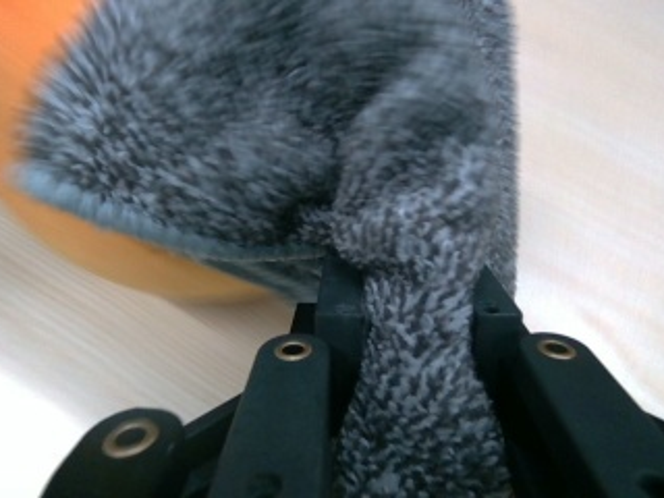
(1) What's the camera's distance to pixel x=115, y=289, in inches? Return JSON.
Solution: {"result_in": 7.5}
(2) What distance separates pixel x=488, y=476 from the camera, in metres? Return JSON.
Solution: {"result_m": 0.067}
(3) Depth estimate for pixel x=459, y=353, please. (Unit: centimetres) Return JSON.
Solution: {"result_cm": 7.2}
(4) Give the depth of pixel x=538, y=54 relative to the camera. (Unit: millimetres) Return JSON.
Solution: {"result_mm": 287}
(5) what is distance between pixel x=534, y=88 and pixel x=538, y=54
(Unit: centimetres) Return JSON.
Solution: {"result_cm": 3.4}
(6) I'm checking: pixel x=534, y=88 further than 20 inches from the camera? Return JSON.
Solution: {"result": false}
